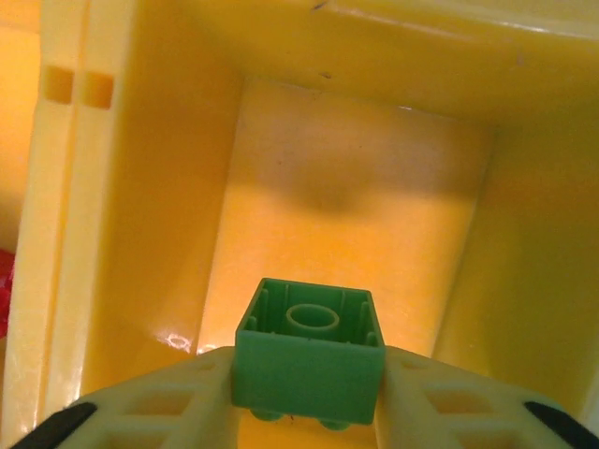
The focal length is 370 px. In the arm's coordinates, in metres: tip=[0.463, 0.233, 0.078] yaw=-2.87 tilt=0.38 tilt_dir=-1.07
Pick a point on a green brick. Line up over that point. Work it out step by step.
Green brick: at (309, 351)
Going straight down, the gripper lands at: (306, 364)
Gap right in the image ≈ 0.002 m
Gap up in the image ≈ 0.010 m
Image right, in the arm's axes = (cos(yaw), sin(yaw)) = (cos(-2.87), sin(-2.87)) = (-0.963, -0.268)
Image up, in the arm's axes = (-sin(yaw), cos(yaw)) = (0.268, -0.963)
Move = gap right × image right + gap up × image up = 0.002 × (-0.963, -0.268) + 0.010 × (0.268, -0.963) = (0.001, -0.010) m
New position = tip + move = (0.463, 0.233) + (0.001, -0.010) = (0.464, 0.223) m
Distance to move = √(0.001² + (-0.010)²) = 0.010 m
Lined up before the move (within 0.02 m)? 0.010 < 0.02, so yes
